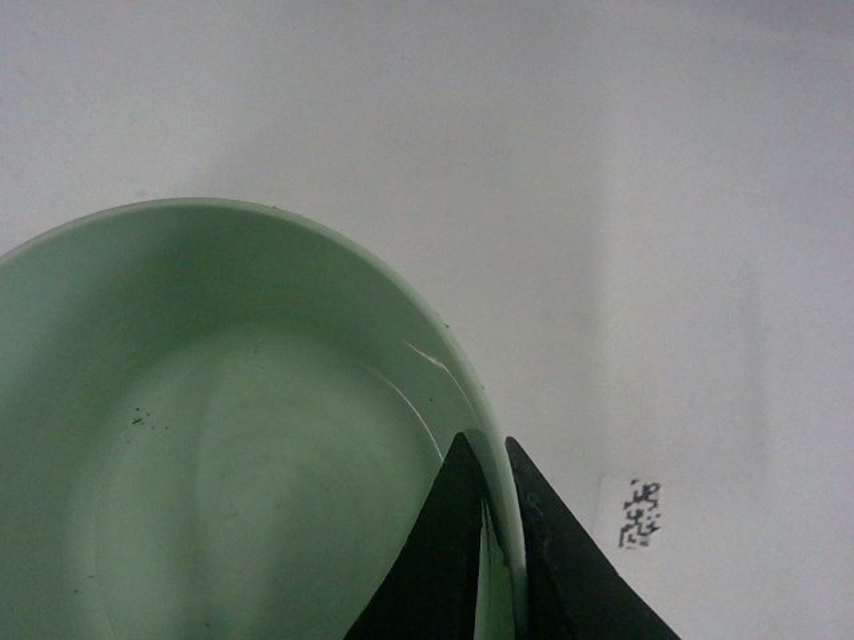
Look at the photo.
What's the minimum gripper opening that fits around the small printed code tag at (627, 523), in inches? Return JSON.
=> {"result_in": 0.7}
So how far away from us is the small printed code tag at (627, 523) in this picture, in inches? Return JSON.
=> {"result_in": 5.6}
